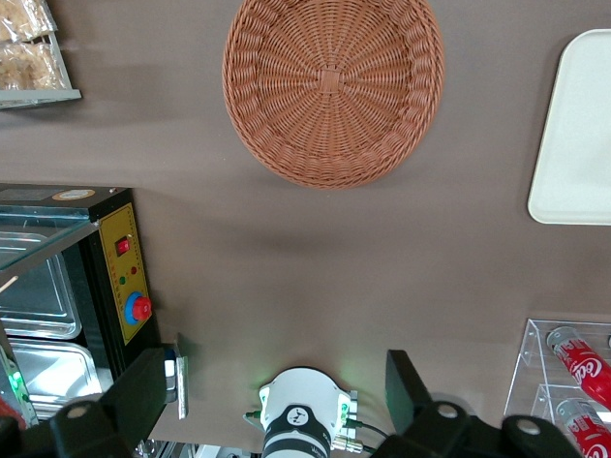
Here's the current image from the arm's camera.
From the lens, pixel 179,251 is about 0.690 m away.
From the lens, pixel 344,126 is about 0.566 m away.
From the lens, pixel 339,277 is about 0.669 m away.
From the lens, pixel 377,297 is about 0.675 m away.
